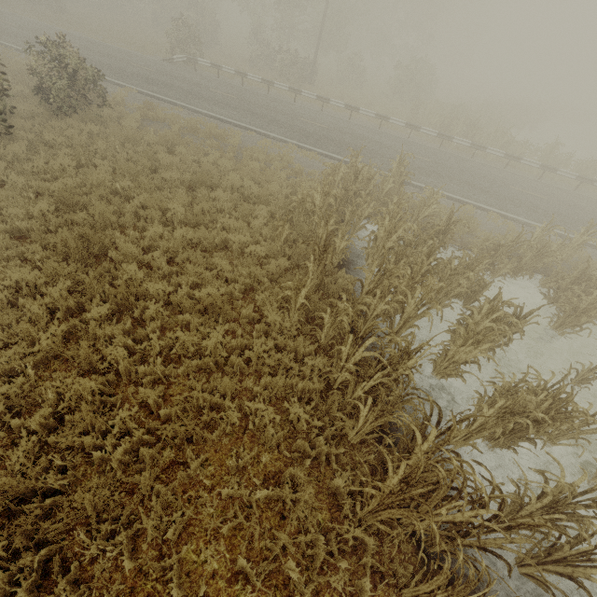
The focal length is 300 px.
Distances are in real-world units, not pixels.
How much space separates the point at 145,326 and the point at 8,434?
2.24 metres

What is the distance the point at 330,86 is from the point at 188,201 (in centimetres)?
2474

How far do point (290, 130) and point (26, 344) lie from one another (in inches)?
567

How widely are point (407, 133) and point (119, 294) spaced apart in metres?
21.2

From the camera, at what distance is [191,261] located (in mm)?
6785

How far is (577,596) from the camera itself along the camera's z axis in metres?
4.23

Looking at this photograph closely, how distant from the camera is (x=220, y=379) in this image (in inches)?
191

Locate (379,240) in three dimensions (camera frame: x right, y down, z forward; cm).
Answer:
(220, -159, 812)

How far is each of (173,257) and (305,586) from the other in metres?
6.47

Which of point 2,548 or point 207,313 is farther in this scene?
point 207,313

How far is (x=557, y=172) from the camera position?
17109 mm

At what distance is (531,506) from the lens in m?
4.05

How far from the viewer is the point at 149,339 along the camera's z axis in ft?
18.1

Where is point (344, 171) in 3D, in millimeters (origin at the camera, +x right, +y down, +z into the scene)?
(1575, -4342, 10180)

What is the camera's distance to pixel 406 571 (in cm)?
379

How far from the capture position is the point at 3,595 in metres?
3.07

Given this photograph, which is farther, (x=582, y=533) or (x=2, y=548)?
(x=582, y=533)

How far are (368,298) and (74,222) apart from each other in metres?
7.15

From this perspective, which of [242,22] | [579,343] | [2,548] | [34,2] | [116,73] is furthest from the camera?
[242,22]

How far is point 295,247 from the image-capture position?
26.0 feet

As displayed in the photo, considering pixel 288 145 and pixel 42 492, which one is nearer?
pixel 42 492

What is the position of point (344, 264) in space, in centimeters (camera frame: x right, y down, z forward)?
(132, -97, 855)

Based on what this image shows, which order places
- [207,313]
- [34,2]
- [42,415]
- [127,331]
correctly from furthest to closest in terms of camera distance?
[34,2]
[207,313]
[127,331]
[42,415]
